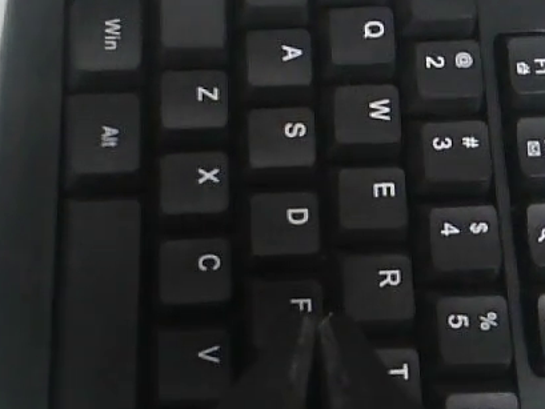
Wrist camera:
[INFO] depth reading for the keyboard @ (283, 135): 14.5 centimeters
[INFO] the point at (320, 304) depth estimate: 13.6 centimeters
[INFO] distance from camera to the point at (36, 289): 14.3 centimeters
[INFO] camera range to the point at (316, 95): 14.9 centimeters
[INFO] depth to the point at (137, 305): 13.8 centimeters
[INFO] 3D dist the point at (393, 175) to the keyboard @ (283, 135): 2.6 centimeters
